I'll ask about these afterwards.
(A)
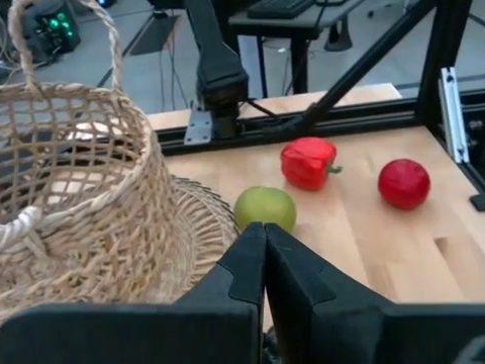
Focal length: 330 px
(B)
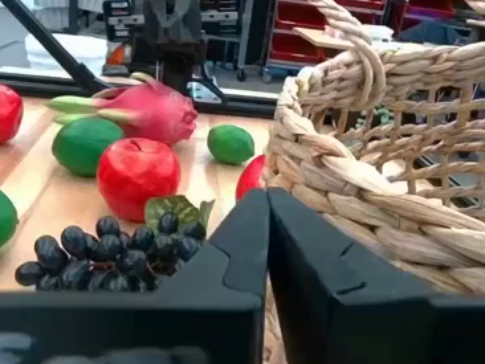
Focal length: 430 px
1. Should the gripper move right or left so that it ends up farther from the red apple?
Right
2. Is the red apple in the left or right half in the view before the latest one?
Right
